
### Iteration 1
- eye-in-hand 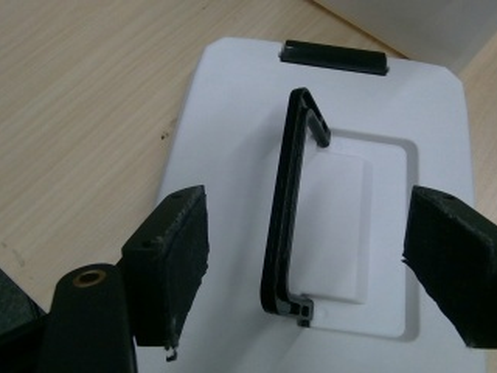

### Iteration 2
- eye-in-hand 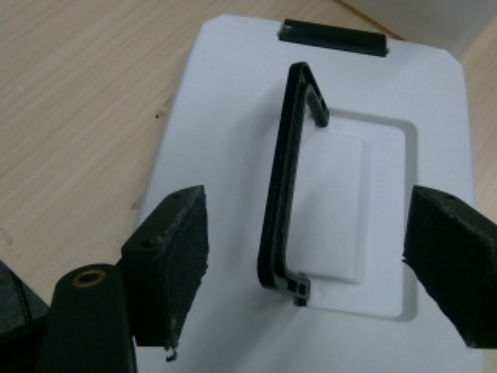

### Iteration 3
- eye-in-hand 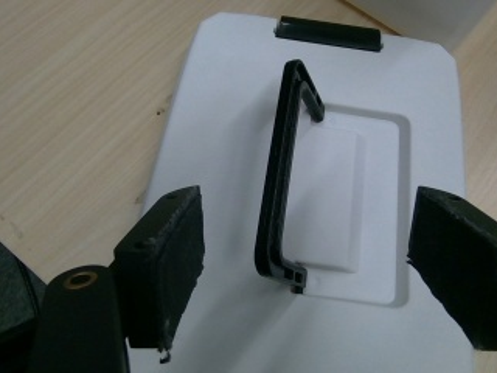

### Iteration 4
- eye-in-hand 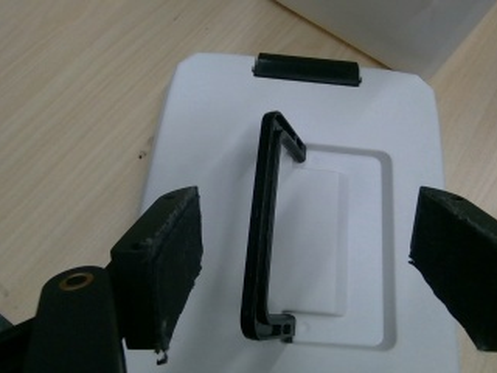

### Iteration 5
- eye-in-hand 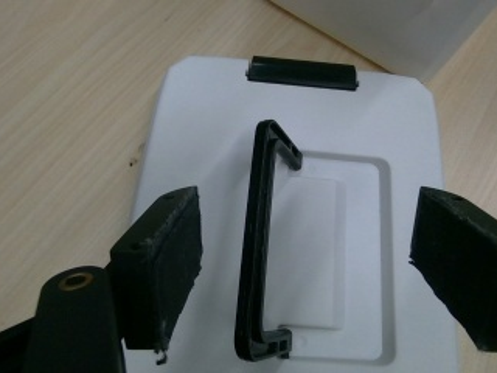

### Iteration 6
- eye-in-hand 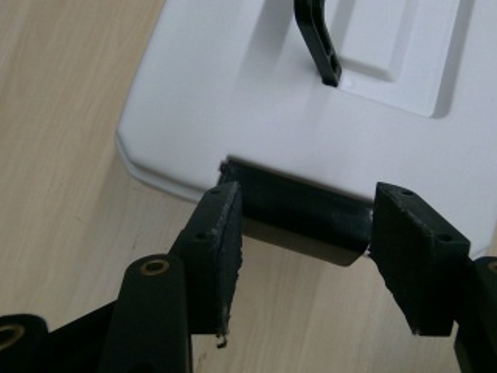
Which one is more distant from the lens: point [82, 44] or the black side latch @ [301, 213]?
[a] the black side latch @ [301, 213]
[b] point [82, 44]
b
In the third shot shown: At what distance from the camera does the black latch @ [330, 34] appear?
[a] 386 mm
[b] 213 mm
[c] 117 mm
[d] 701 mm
b
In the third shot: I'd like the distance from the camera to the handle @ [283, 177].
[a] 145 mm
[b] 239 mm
a
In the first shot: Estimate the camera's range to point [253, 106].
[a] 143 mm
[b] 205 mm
b
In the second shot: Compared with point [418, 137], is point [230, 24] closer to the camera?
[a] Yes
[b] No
b
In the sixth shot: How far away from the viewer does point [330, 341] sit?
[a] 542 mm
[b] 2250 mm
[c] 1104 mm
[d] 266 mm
d
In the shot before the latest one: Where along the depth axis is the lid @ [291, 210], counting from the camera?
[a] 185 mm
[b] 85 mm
a
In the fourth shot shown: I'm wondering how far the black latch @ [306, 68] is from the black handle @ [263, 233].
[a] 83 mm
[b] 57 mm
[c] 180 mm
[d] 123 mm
d
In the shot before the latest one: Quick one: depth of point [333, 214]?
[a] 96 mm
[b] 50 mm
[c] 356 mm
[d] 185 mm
d
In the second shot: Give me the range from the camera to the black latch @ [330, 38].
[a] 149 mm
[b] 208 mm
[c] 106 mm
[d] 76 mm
b
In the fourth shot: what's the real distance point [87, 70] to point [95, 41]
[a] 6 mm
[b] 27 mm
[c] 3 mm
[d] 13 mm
b
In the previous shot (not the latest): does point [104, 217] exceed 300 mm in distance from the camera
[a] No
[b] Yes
a
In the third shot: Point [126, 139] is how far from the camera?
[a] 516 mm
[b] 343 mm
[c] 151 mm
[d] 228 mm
d
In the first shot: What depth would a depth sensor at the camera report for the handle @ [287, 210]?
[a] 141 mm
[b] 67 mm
a
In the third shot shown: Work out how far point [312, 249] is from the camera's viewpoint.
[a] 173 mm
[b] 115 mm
a
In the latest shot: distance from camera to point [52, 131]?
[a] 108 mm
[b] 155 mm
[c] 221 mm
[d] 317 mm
d
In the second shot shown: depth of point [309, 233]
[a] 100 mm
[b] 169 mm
b
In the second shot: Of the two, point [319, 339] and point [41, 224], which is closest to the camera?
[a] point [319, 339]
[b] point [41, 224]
a
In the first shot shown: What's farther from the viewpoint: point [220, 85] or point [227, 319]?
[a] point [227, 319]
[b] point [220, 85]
b
